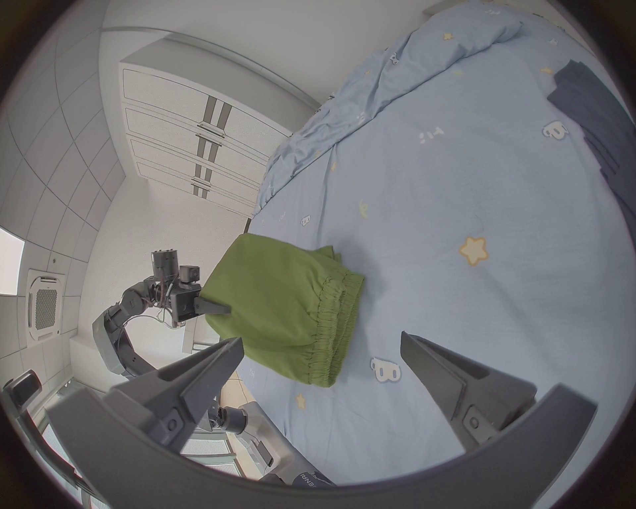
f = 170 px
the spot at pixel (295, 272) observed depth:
11.2 inches
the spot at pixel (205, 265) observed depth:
101.7 inches
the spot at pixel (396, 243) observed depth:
10.4 inches
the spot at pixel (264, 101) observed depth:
37.8 inches
